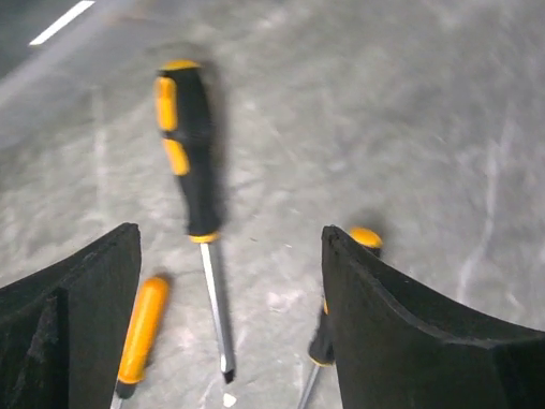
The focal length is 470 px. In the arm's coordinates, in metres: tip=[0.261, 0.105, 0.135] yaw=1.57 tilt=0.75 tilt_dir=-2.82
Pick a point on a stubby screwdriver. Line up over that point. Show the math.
Stubby screwdriver: at (153, 290)
Spot straight below the gripper: (299, 173)
Gap right in the image ≈ -0.088 m
Gap up in the image ≈ -0.076 m
Image right, in the arm's axes = (cos(yaw), sin(yaw)) = (cos(1.57), sin(1.57)) = (0.001, 1.000)
Image up, in the arm's axes = (-sin(yaw), cos(yaw)) = (-1.000, 0.001)
Move = gap right × image right + gap up × image up = -0.088 × (0.001, 1.000) + (-0.076) × (-1.000, 0.001) = (0.076, -0.088) m
New position = tip + move = (0.261, 0.105) + (0.076, -0.088) = (0.337, 0.017) m
Distance to move = √(0.076² + (-0.088)²) = 0.116 m
Lined up to begin with (within 0.02 m)? 0.116 ≥ 0.02, so no
